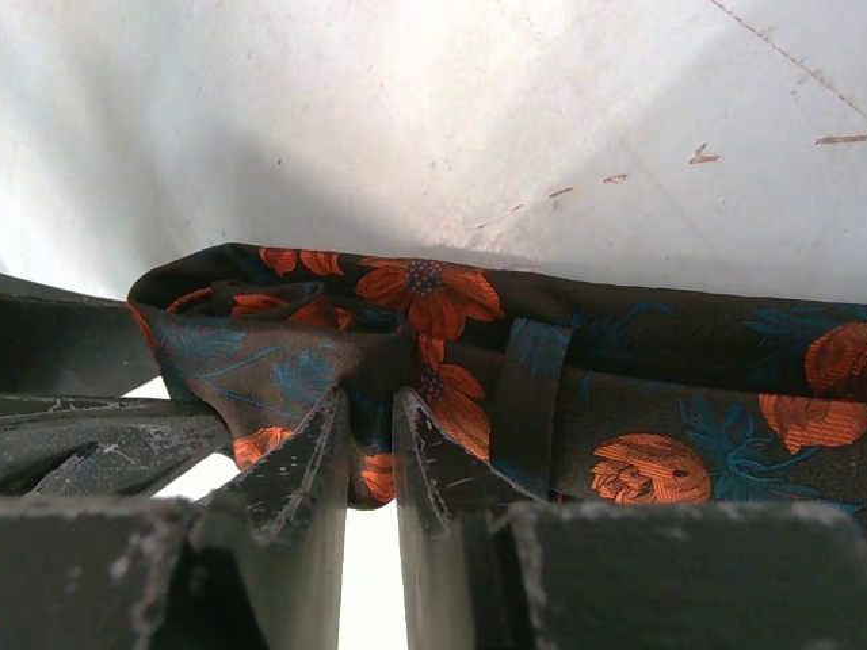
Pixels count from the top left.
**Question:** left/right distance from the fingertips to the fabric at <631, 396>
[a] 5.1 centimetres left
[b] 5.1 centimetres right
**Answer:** [b]

